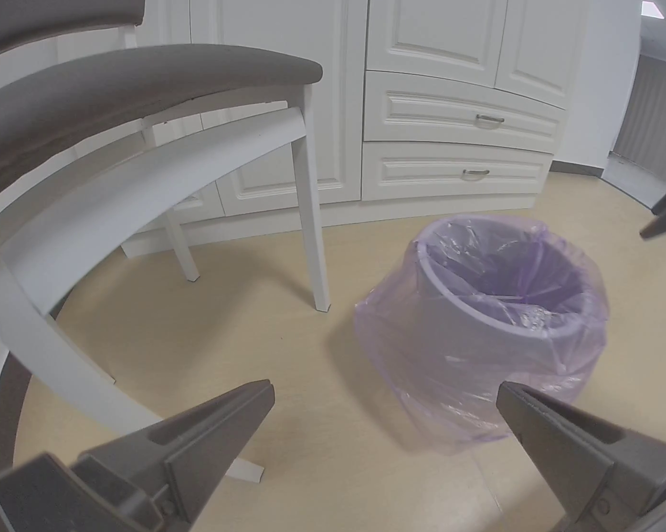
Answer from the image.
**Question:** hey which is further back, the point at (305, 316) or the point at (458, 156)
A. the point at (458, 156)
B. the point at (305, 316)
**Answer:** A

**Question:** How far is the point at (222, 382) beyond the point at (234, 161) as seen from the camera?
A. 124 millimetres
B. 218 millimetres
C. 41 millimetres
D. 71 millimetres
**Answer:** B

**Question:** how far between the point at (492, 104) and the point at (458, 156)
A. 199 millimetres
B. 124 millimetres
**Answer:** A

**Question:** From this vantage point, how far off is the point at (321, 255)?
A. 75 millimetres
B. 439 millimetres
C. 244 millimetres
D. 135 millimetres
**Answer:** B

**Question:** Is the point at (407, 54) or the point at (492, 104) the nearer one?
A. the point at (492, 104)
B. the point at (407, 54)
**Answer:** B

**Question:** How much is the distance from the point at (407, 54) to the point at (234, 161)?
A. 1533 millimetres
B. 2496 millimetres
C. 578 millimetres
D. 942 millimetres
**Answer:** C

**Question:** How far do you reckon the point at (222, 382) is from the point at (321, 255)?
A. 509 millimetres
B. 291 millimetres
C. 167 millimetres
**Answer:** B

